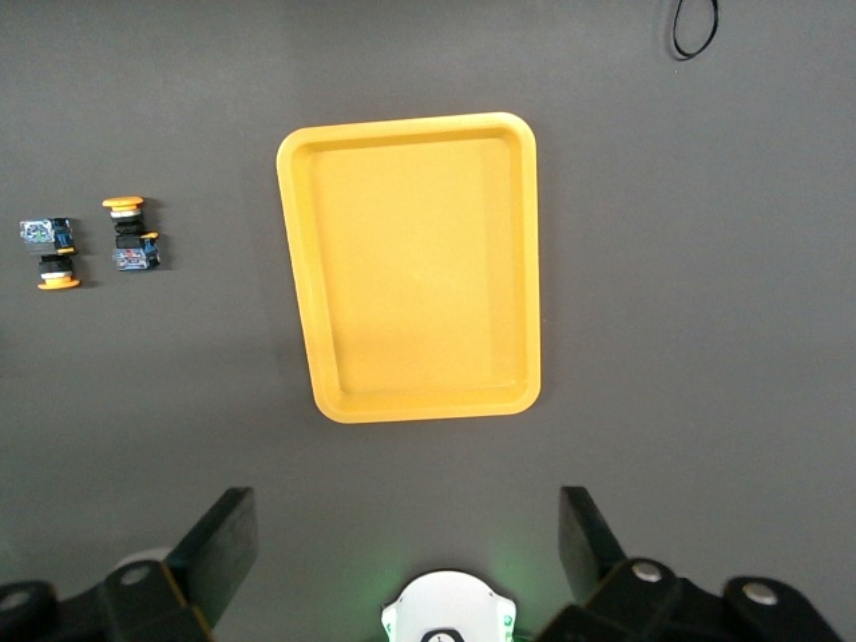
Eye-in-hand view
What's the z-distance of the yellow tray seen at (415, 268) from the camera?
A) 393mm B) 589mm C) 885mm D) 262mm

B) 589mm

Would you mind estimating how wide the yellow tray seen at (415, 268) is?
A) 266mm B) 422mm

A) 266mm

